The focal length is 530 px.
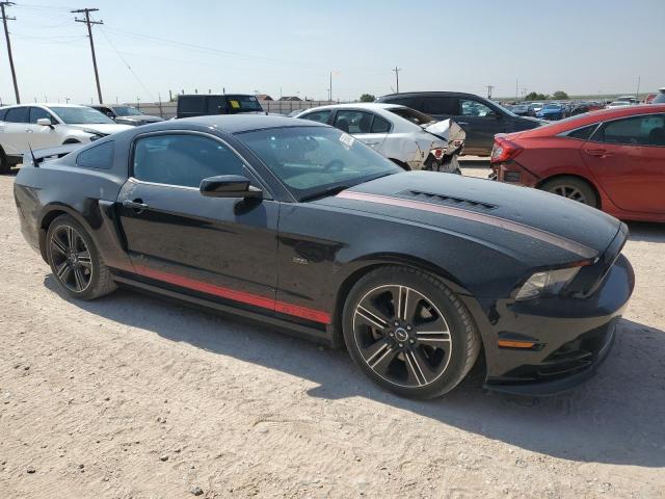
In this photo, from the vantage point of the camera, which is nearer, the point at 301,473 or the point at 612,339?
the point at 301,473

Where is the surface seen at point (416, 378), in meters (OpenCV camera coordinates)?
(0.44, 0.69, 2.83)

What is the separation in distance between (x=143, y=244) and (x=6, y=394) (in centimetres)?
127

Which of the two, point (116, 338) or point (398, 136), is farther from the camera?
point (398, 136)

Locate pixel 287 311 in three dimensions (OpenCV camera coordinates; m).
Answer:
(-0.27, 0.37, 3.22)

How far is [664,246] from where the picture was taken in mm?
5586

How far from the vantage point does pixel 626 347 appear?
337 centimetres

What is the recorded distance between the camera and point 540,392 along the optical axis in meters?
2.55

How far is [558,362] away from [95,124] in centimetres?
1197

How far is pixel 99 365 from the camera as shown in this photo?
11.0 feet

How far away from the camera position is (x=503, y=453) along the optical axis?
8.09 ft

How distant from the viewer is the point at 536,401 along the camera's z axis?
114 inches

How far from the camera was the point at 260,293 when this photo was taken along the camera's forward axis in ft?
10.8

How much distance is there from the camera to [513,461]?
7.91 feet

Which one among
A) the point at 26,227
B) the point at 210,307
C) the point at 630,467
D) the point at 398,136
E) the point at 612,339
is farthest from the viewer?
the point at 398,136

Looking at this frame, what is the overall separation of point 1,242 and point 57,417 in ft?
14.5

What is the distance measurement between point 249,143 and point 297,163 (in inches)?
13.3

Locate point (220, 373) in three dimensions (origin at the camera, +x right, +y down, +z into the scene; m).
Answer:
(-0.68, 0.75, 3.24)

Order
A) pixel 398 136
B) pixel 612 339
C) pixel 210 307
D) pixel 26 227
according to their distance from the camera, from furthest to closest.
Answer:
pixel 398 136 → pixel 26 227 → pixel 210 307 → pixel 612 339

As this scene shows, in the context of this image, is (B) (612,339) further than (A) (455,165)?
No

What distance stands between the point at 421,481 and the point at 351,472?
1.00 ft

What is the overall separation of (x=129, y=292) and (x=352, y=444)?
9.34ft

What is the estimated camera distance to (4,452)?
2561 mm
